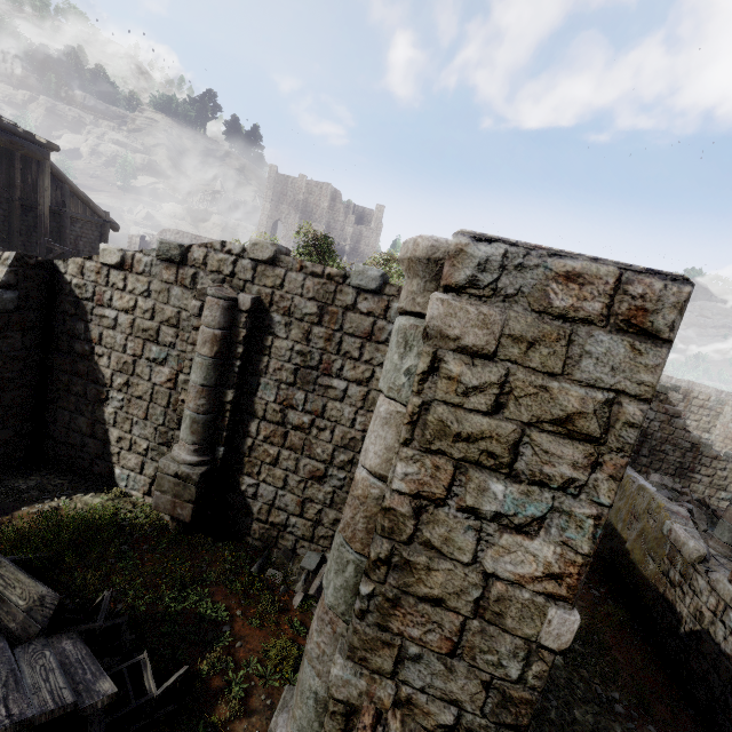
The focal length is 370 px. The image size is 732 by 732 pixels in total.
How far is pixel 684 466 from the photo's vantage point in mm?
15945

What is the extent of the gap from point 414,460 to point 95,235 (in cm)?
2669

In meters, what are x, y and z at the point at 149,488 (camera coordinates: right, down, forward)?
(-5.35, 3.04, 9.04)

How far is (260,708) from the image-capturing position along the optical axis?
5.35 meters

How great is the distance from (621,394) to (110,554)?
29.1ft

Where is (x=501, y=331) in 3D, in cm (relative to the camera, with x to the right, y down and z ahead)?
(79, -20, 213)

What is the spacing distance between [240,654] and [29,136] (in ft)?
68.8

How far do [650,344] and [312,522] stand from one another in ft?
25.2

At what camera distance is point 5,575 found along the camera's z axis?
5746mm

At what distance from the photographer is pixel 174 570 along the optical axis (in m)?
7.02

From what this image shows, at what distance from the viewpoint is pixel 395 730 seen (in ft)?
8.28

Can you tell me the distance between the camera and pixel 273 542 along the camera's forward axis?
8477mm

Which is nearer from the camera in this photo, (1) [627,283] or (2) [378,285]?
(1) [627,283]

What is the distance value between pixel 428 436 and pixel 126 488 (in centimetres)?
976

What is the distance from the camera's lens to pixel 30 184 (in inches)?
706

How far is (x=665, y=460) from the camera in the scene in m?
16.1

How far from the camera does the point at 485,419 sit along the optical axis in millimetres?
2217

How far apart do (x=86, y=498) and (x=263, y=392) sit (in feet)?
16.7

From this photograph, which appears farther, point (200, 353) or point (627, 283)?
point (200, 353)

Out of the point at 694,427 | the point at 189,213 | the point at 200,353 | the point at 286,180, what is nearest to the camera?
the point at 200,353

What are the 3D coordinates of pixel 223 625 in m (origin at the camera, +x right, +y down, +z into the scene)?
(-2.52, 4.58, 6.46)

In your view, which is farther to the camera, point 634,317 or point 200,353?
point 200,353

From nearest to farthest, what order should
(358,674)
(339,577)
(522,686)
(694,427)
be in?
(522,686) < (358,674) < (339,577) < (694,427)
